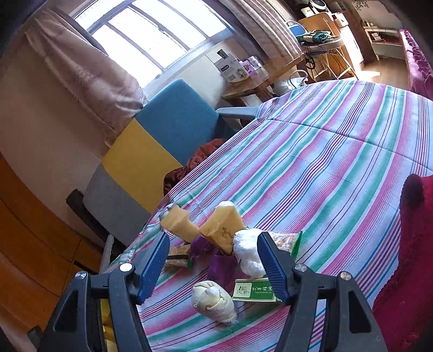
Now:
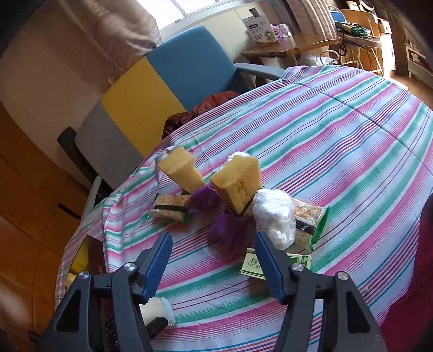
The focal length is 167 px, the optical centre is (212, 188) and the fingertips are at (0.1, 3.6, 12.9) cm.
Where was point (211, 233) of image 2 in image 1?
[209, 273]
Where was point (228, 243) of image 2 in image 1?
[222, 279]
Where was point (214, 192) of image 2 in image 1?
[206, 240]
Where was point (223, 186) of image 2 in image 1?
[208, 235]
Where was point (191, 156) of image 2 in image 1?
[186, 212]
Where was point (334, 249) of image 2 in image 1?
[312, 265]
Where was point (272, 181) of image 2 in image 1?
[254, 220]
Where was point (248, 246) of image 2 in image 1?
[236, 277]
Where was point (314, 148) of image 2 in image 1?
[287, 181]
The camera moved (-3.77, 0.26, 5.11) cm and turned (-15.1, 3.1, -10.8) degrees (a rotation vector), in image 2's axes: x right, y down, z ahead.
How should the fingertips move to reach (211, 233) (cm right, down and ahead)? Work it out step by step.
In image 1: (209, 273)
Lens distortion: too large to triangulate
Depth ≈ 21.9 cm
Right of the camera = (x - centre x) · depth / focal length = (211 - 212) · 21.9 / 167 = -0.1 cm
Down from the camera = (y - centre y) · depth / focal length = (233 - 188) · 21.9 / 167 = 5.9 cm
Offset = (right, down, depth) - fingertips = (-0.1, 5.9, 21.9) - (0.1, 3.6, 12.9) = (-0.2, 2.3, 9.0) cm
Would the fingertips close on that exact spot? no
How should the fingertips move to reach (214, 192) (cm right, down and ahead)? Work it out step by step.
In image 1: (206, 240)
Lens distortion: small
Corrected for the turn = (206, 240) rotated by (15.1, -3.1, 10.8) degrees = (192, 192)
Parallax in x = 192 - 214 = -22 px
Pixels from centre = 192 - 212 = -20 px
Depth = (focal length · move right - pixels from centre · move ahead) / parallax = (167 · (-3.77) - (-20) · 5.11) / (-22) = (-629.59 - (-102.2)) / (-22) = -527.39 / (-22) = 24.0 cm
Right of the camera = (x - centre x) · depth / focal length = (214 - 212) · 24.0 / 167 = 0.3 cm
Down from the camera = (y - centre y) · depth / focal length = (192 - 188) · 24.0 / 167 = 0.6 cm
Offset = (right, down, depth) - fingertips = (0.3, 0.6, 24.0) - (0.1, 3.6, 12.9) = (0.2, -3.0, 11.1) cm
Would the fingertips close on that exact spot? no
